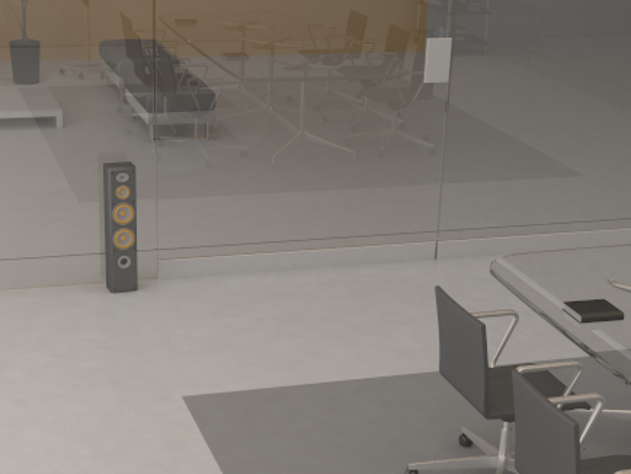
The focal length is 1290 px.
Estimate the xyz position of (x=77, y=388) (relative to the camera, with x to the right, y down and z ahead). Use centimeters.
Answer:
(-110, 70, 589)

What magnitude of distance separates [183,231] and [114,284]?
0.52m

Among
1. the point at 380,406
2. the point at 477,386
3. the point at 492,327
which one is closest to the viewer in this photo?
the point at 477,386

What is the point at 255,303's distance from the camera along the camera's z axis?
7030mm

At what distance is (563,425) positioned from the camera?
3.97 meters

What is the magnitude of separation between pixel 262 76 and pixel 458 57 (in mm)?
1164

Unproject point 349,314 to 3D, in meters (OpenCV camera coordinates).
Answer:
(0.18, 0.42, 6.92)

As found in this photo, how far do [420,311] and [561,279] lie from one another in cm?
168

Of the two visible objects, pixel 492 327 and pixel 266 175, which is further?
pixel 266 175

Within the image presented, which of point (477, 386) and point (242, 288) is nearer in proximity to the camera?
point (477, 386)

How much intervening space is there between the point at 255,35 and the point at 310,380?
6.71 ft

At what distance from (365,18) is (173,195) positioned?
144cm

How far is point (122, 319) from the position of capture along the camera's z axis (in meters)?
6.73

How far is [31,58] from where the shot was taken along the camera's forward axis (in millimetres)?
6754

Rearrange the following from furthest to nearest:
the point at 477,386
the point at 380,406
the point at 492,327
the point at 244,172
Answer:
the point at 244,172
the point at 492,327
the point at 380,406
the point at 477,386

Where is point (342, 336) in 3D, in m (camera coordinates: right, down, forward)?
(0.14, 0.51, 6.62)

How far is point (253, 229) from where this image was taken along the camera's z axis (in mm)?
7421

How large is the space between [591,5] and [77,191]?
3.15 m

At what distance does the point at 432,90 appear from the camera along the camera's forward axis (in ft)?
24.6

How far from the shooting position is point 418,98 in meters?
7.50

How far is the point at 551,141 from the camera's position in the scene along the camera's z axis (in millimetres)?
7854

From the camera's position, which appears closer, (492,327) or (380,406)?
(380,406)

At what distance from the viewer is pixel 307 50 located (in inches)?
283
